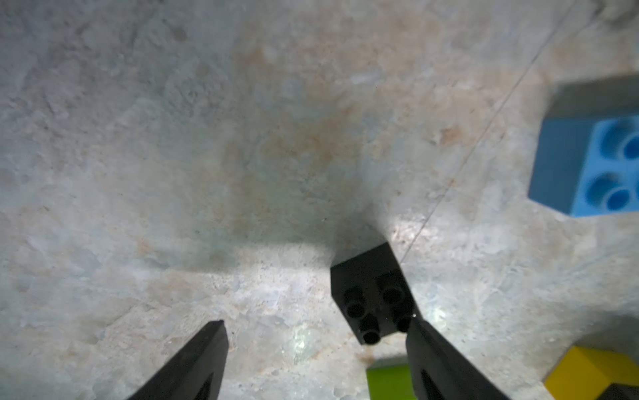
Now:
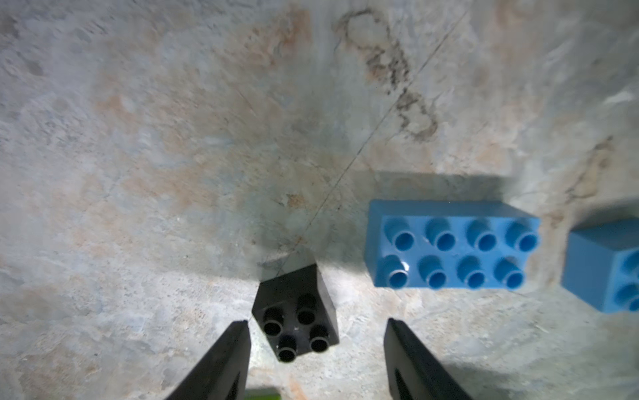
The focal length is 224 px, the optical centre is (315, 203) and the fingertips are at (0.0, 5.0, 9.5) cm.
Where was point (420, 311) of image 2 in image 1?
[593, 252]
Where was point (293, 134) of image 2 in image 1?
[452, 53]
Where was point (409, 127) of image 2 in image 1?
[604, 13]
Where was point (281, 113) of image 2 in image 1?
[440, 29]
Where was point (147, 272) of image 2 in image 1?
[284, 242]
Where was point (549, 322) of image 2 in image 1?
out of view
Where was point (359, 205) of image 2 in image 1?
[528, 129]
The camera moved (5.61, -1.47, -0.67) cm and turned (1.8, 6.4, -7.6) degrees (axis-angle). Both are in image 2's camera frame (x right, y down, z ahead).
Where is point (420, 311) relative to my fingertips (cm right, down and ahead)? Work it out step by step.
In image 1: (593, 252)
Lens distortion: small
Corrected for the turn = (593, 252) rotated by (-1.8, -6.4, 7.6) degrees = (531, 284)
Shift in x = 531 − 420 = 111 px
Pixels from centre = 531 − 315 = 216 px
Depth = (focal length × move right − pixels from centre × move ahead) ÷ shift = (224 × 5.61 − 216 × (-0.67)) ÷ 111 = (1256.64 − (-144.72)) ÷ 111 = 1401.36 ÷ 111 = 12.6 cm
Right of the camera ≈ 5.9 cm
Down from the camera ≈ 5.7 cm
From the fingertips = (right, down, depth) − fingertips = (5.9, 5.7, 12.6) − (0.0, 5.0, 9.5) = (5.9, 0.7, 3.1) cm
Between the fingers? no
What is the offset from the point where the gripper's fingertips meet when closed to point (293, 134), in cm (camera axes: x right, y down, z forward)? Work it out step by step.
In image 1: (452, 53)
Lens distortion: small
Corrected for the turn = (452, 53) rotated by (-1.8, -6.4, 7.6) degrees = (434, 88)
Shift in x = 434 − 293 = 141 px
Pixels from centre = 434 − 315 = 119 px
Depth = (focal length × move right − pixels from centre × move ahead) ÷ shift = (224 × 5.61 − 119 × (-0.67)) ÷ 141 = (1256.64 − (-79.73)) ÷ 141 = 1336.37 ÷ 141 = 9.5 cm
Right of the camera ≈ -1.0 cm
Down from the camera ≈ -2.7 cm
From the fingertips = (right, down, depth) − fingertips = (-1.0, -2.7, 9.5) − (0.0, 5.0, 9.5) = (-1.0, -7.7, 0.0) cm
Between the fingers? no
